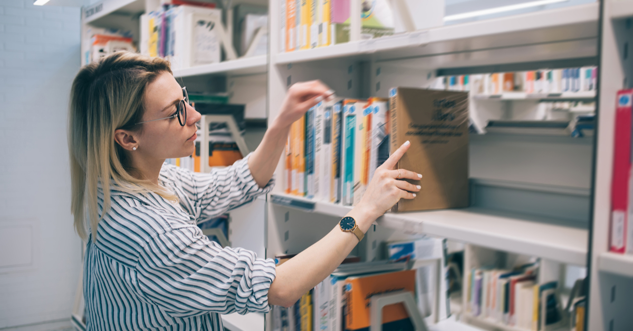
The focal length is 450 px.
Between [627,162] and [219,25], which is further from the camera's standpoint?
[219,25]

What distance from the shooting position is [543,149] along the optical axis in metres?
1.25

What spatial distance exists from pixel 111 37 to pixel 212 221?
59.7 inches

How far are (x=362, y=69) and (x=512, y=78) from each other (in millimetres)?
535

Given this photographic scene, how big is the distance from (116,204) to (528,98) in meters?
1.15

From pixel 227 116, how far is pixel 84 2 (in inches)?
69.5

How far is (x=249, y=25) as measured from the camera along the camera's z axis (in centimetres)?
224

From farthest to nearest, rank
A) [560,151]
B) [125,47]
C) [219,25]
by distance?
[125,47]
[219,25]
[560,151]

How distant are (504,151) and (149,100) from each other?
40.2 inches

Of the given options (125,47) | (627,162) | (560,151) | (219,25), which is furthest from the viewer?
(125,47)

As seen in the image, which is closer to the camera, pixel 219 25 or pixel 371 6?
pixel 371 6

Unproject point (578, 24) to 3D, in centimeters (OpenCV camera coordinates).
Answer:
(47, -25, 80)

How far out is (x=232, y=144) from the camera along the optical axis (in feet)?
6.93

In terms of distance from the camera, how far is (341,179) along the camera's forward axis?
50.8 inches

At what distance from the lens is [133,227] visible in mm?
1067

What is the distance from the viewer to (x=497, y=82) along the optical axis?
136cm

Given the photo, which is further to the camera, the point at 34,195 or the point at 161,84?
the point at 34,195

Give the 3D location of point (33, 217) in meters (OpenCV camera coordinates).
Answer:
(-2.12, 0.39, 3.36)

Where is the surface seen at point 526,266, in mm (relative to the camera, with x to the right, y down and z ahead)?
(623, 299, 1336)

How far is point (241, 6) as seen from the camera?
89.1 inches

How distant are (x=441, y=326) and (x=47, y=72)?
10.8ft

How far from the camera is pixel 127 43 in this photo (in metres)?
2.96

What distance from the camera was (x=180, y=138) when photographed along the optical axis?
1264 mm
